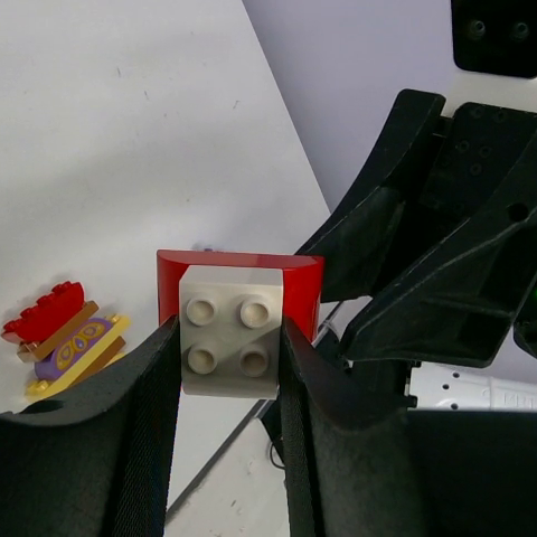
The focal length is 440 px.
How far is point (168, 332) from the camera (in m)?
0.123
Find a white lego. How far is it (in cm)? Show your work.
Pixel: (231, 304)
Endpoints: (226, 396), (232, 267)
Size in pixels = sqrt((232 - 226)^2 + (396 - 267)^2) = 129 px
Real size: about 4.2 cm
Depth = focal length * real size / size in pixels = 440 * 4.2 / 129 = 14.3 cm
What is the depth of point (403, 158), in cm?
18.7
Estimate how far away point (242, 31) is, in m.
0.625
